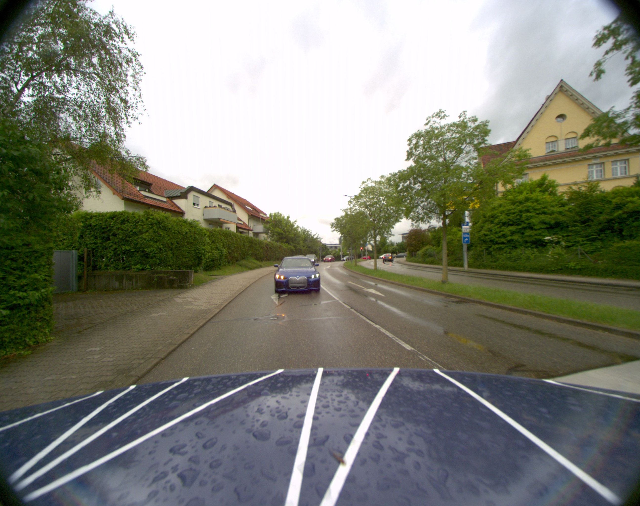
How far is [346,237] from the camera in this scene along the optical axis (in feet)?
72.8

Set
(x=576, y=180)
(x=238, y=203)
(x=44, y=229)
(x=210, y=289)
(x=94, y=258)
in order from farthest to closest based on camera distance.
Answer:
(x=238, y=203)
(x=576, y=180)
(x=94, y=258)
(x=210, y=289)
(x=44, y=229)

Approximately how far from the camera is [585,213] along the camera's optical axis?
1365 centimetres

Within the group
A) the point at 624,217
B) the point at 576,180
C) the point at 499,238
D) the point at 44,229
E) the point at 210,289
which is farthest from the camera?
the point at 576,180

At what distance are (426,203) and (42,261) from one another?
10969 millimetres

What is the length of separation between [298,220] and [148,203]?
24.0 meters

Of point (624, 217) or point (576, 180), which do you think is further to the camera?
point (576, 180)

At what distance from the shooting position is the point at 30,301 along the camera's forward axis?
144 inches

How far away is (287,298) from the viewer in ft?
28.2

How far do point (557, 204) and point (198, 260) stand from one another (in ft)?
86.8

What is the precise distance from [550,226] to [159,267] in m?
24.3

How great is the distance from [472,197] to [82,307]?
13.3 m

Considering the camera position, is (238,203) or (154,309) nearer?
(154,309)

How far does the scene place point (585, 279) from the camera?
1233 centimetres

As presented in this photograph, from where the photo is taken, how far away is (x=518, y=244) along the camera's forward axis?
16.8m

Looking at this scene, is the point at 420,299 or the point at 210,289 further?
the point at 210,289

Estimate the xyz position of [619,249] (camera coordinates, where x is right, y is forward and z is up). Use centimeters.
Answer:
(1686, 1269, 33)

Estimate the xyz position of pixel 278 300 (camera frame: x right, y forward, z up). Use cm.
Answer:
(-162, 840, -167)

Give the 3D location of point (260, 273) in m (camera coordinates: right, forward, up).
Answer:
(-5.12, 18.83, -1.54)

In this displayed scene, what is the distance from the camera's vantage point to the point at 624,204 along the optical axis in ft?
41.5

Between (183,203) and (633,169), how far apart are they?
44.5 m

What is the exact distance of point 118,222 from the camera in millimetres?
9893

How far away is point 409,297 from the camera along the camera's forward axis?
894 centimetres
